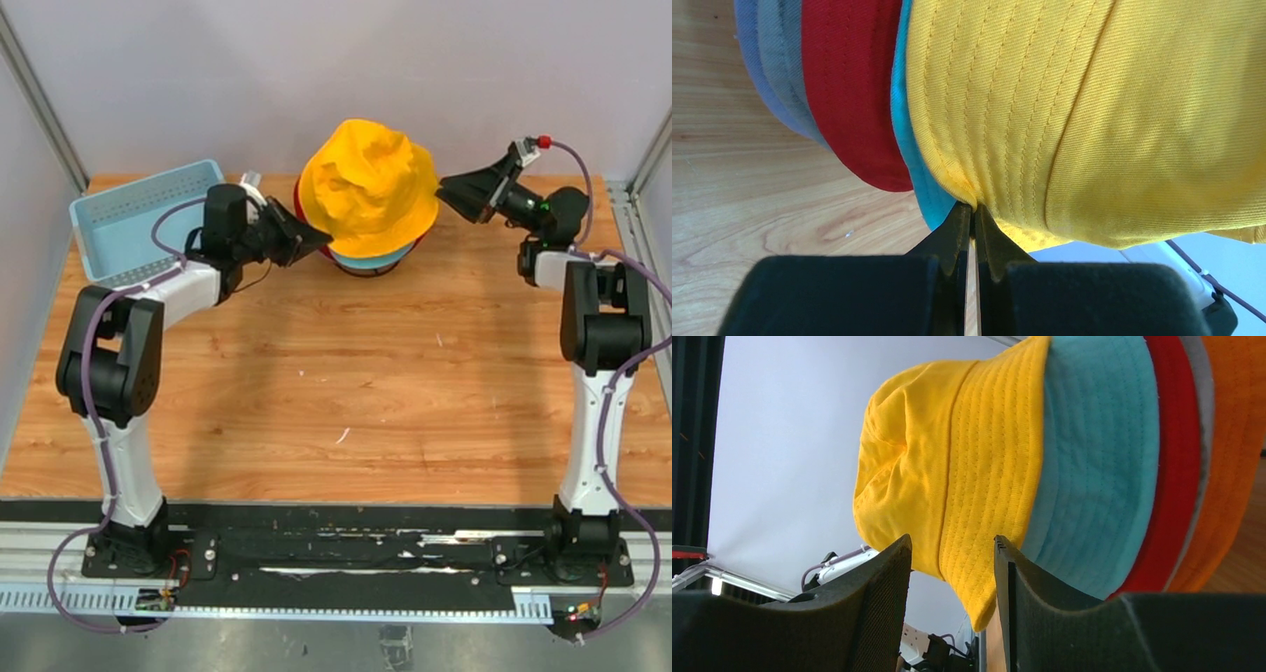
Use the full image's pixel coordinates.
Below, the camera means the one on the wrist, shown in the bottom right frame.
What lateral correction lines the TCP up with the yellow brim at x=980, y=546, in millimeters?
Right by 14 mm
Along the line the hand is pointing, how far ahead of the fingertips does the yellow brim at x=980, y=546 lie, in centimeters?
Approximately 1 cm
